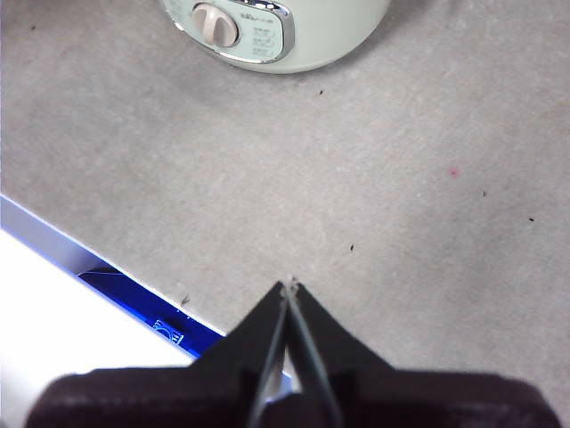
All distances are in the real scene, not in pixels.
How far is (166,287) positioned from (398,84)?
31.6 centimetres

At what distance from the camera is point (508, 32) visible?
1.509ft

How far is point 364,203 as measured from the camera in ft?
1.317

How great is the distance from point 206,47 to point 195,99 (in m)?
0.064

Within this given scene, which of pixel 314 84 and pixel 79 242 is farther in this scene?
pixel 314 84

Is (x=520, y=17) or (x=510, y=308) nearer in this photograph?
(x=510, y=308)

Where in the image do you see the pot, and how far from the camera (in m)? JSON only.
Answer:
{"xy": [286, 31], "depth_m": 0.336}

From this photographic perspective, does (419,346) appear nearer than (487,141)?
Yes

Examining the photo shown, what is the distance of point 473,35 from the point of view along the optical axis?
0.456 meters

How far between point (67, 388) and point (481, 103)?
0.470 m

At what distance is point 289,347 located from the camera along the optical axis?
11.7 centimetres

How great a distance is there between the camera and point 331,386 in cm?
7.0

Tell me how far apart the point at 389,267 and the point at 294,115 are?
18.2cm

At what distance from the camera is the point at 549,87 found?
447 millimetres

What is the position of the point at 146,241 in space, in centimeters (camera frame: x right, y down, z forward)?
(-13.6, 2.7, 37.5)

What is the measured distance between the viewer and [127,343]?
1.160ft

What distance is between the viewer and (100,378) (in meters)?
0.055

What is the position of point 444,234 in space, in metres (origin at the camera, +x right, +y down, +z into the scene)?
(0.152, 0.021, 0.400)
